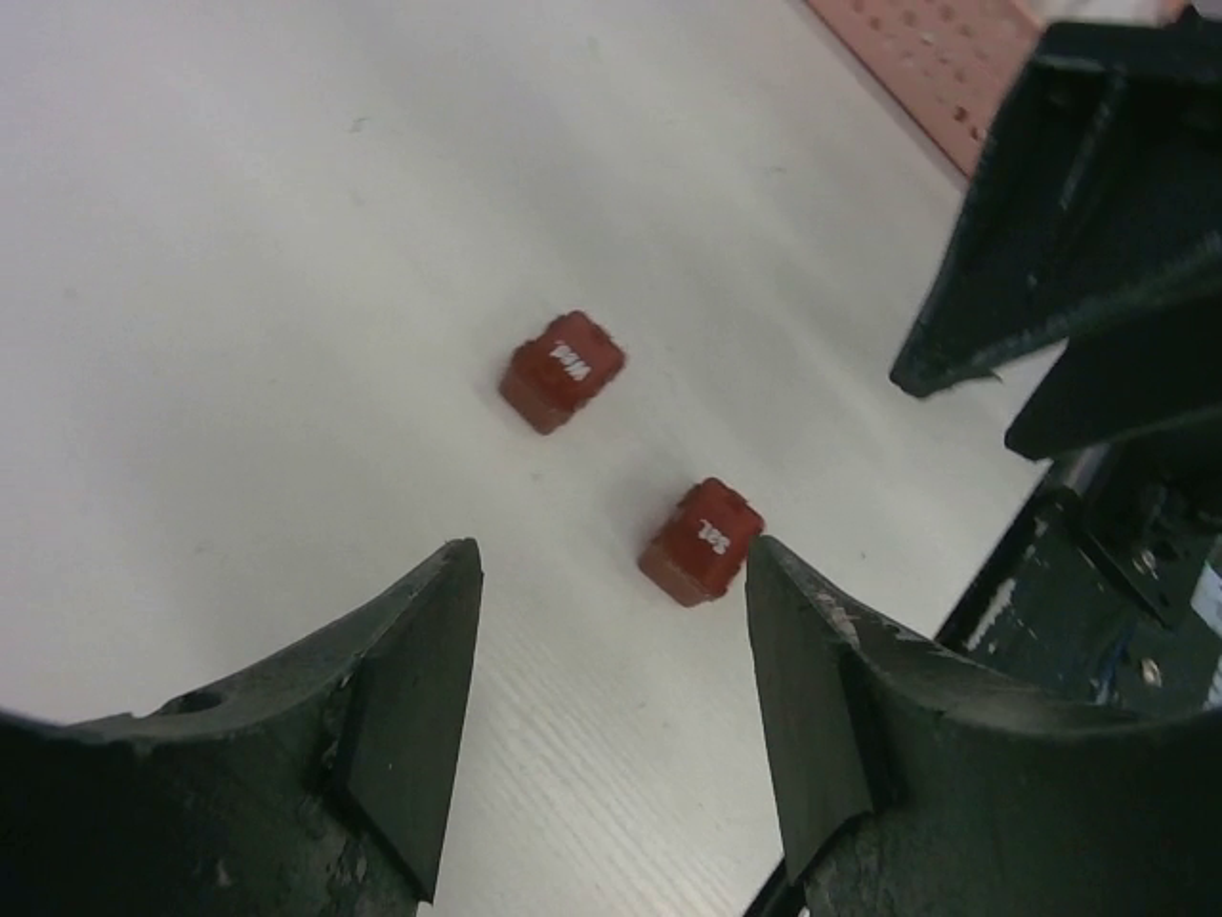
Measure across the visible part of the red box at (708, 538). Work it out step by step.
Actual size ≈ 4.2 cm
Opposite edges: (669, 593), (740, 496)
Size in pixels = √((740 − 669)² + (593 − 496)²) = 120 px
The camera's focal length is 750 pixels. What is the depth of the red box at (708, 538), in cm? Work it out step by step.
Depth = focal length × actual size ÷ size in pixels = 750 × 4.2 ÷ 120 = 26.2 cm
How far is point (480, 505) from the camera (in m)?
0.25
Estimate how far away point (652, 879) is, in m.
0.22
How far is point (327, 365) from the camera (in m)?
0.24
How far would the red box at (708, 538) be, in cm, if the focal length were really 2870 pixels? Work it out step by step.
Depth = focal length × actual size ÷ size in pixels = 2870 × 4.2 ÷ 120 = 100.5 cm
